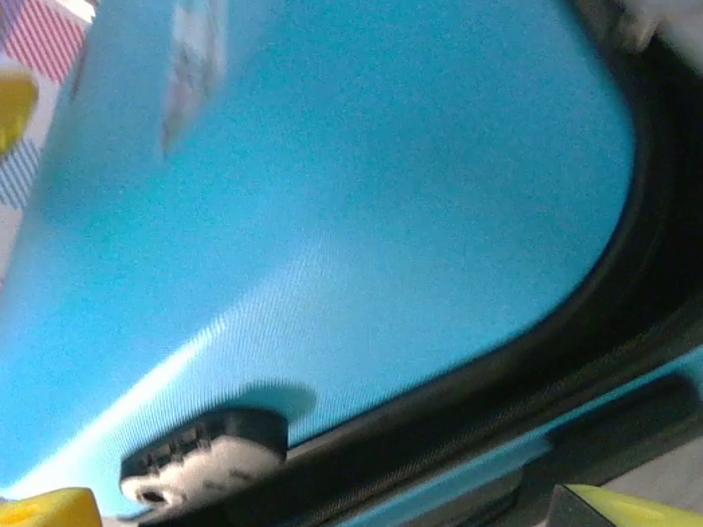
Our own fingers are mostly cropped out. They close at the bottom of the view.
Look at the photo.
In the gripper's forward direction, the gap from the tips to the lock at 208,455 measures 6.4 centimeters.
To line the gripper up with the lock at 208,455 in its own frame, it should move 3.6 centimeters left and 4.3 centimeters down.
